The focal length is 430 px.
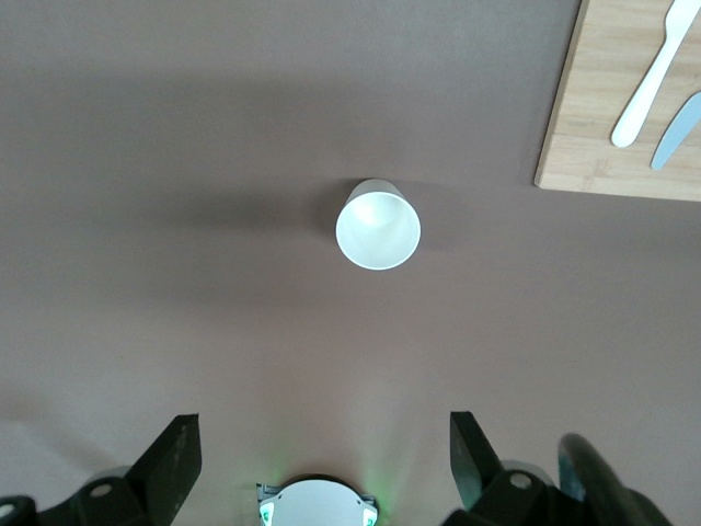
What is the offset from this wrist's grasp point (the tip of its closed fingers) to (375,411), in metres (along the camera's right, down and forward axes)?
(0.042, 0.146, 0.429)

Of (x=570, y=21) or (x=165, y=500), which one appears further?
(x=570, y=21)

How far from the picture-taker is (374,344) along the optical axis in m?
0.540

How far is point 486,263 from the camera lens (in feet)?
1.596

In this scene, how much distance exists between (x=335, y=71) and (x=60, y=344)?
19.18 inches

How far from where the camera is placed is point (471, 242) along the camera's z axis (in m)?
0.475

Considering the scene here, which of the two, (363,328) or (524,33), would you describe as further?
(363,328)

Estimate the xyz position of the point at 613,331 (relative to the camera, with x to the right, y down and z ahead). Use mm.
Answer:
(326, 83, 525)

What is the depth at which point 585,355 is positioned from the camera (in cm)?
54.3

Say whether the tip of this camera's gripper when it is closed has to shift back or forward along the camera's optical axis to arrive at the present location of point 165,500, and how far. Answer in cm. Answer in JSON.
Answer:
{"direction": "back", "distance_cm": 4.2}

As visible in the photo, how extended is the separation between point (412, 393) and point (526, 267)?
0.228 metres

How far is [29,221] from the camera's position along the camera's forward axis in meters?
0.470

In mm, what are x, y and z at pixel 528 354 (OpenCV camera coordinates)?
(226, 116, 544)

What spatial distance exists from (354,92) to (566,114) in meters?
0.203

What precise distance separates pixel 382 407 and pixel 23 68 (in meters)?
0.556

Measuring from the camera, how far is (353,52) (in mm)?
390

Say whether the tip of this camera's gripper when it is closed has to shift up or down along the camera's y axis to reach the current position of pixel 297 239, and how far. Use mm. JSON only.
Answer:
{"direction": "up", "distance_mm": 88}

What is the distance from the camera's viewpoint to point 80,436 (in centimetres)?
62.6

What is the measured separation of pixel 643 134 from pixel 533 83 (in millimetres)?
118

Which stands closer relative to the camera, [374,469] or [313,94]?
[313,94]

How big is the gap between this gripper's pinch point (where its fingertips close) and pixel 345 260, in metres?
0.330

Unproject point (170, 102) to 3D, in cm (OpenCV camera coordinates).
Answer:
(-17.8, -15.9, 41.1)

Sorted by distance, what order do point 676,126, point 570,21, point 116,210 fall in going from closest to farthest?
1. point 570,21
2. point 676,126
3. point 116,210

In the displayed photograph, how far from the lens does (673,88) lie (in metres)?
0.387

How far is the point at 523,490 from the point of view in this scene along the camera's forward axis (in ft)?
0.328

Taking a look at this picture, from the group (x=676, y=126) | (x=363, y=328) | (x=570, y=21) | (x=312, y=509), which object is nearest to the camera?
(x=570, y=21)

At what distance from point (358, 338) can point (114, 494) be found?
0.440m
